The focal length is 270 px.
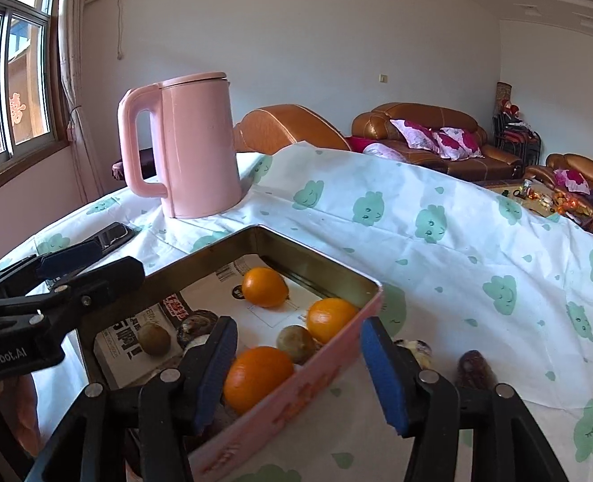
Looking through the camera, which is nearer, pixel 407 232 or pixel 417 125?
pixel 407 232

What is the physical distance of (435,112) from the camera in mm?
2576

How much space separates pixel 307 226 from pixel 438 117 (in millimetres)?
3049

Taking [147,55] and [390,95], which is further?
[390,95]

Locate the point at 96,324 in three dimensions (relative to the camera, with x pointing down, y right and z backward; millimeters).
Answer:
(68, -168, -175)

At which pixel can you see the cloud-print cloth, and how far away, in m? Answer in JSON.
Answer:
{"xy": [449, 256], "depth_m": 0.294}

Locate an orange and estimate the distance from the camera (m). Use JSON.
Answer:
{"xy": [257, 379], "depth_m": 0.132}

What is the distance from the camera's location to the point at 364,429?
0.139 meters

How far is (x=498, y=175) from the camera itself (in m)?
2.328

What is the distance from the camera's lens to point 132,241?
0.337 metres

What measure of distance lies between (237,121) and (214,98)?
208.6 cm

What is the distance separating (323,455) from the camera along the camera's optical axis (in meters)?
0.125

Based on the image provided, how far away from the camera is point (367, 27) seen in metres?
2.097

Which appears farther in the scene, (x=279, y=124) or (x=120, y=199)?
(x=279, y=124)

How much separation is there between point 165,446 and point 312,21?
2821 millimetres

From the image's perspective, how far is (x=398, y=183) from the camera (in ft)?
1.250

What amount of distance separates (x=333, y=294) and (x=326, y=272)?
0.025 meters

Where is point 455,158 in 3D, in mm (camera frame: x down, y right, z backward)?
(-811, 1529, -2226)

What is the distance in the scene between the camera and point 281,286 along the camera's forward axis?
0.753ft
